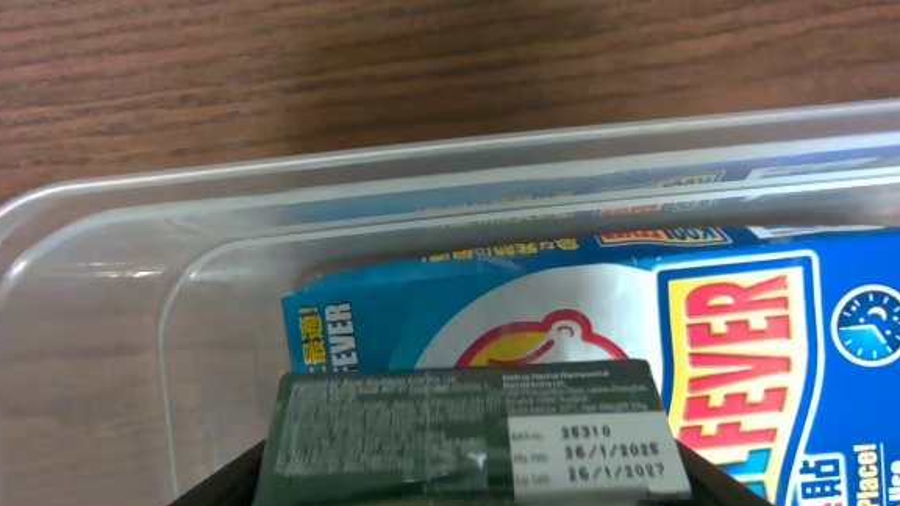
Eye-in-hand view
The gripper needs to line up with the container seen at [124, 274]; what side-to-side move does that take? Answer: Just about 10.2 centimeters left.
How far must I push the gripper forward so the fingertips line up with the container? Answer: I'd say 6.9 centimeters.
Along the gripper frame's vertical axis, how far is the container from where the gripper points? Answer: Roughly 0.6 centimeters up.
